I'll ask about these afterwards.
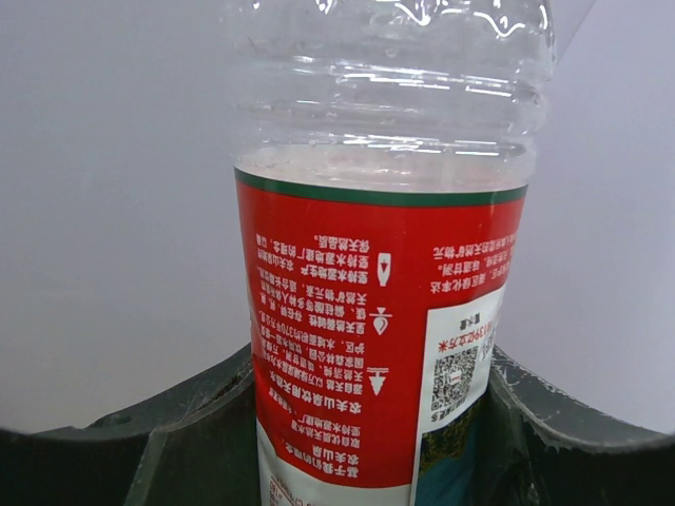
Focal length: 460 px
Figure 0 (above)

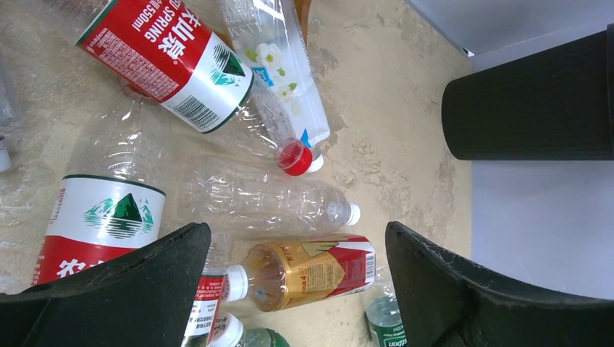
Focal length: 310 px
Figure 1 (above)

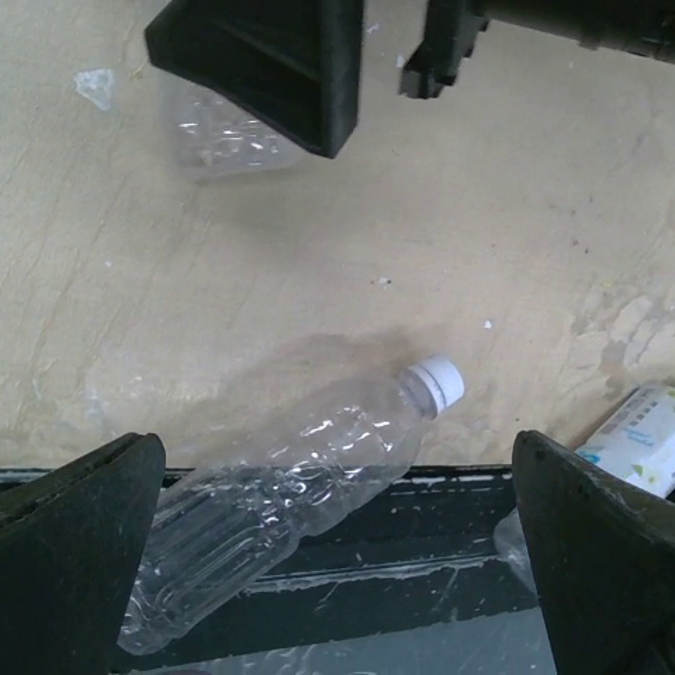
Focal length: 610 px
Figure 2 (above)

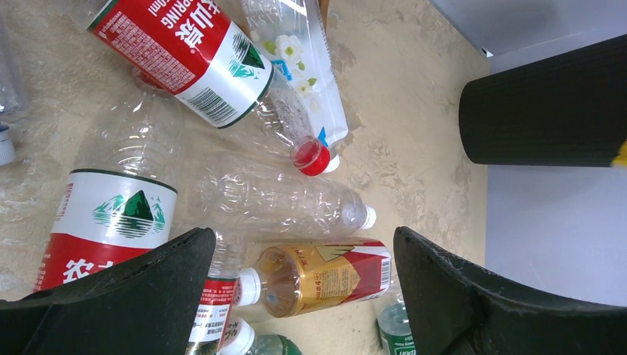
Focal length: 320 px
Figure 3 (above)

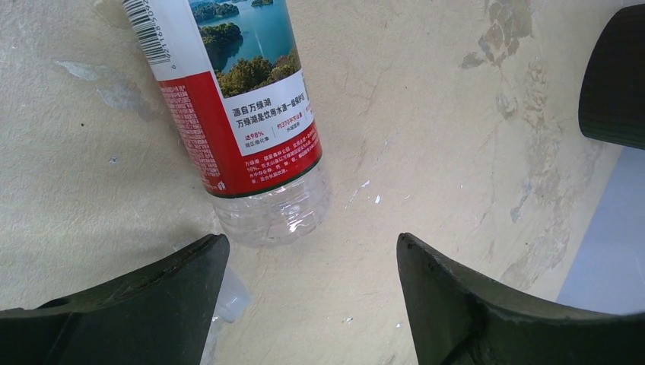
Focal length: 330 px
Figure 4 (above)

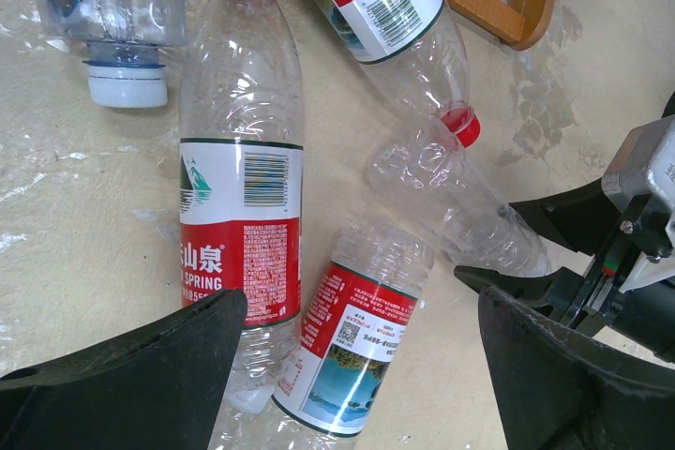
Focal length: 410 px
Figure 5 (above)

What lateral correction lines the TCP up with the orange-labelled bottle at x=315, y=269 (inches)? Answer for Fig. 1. Laterally, the orange-labelled bottle at x=315, y=269 lies away from the gripper tips by 0.4 in right.
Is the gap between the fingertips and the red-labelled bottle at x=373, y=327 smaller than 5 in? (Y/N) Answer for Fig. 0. Y
